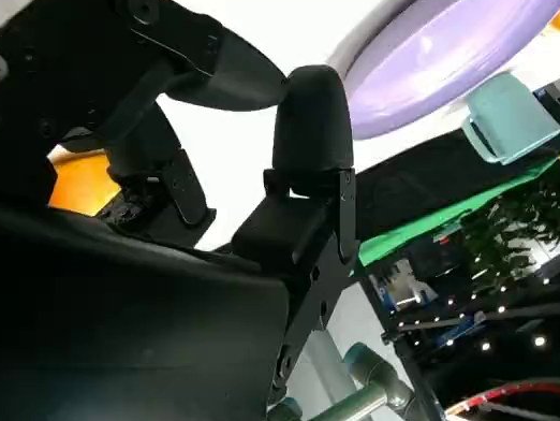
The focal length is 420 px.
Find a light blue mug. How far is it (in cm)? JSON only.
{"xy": [506, 125], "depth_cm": 49.6}
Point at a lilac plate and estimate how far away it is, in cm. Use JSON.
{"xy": [479, 18], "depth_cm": 32.3}
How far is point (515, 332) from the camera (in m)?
4.541
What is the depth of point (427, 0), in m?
0.234
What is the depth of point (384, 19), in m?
0.259
